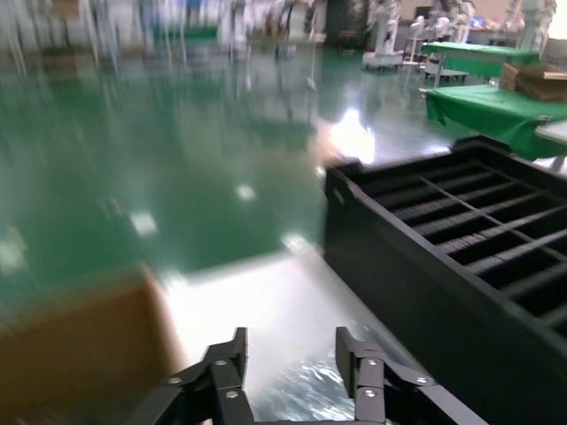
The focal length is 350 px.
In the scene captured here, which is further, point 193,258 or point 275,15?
point 275,15

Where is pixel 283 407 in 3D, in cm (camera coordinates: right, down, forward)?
(0.2, 20.3, 35.6)

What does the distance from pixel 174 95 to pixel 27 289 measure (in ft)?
11.81

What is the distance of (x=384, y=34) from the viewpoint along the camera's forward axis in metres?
5.88

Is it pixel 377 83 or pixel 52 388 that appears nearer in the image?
pixel 52 388

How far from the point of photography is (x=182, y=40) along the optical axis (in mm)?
6033

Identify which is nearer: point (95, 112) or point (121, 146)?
point (121, 146)

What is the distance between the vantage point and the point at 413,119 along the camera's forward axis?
3.91 meters

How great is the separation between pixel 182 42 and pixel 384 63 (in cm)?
353.6

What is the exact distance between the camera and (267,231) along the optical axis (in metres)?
2.06

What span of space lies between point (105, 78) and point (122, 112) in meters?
1.91

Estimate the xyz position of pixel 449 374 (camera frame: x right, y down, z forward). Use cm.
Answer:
(17.8, 17.3, 36.4)

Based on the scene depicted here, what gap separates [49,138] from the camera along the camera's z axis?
125.37 inches

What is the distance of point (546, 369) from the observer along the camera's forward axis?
269mm

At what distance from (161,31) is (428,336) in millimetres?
6683

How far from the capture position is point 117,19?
18.032 ft

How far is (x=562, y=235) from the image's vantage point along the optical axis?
1.356 feet
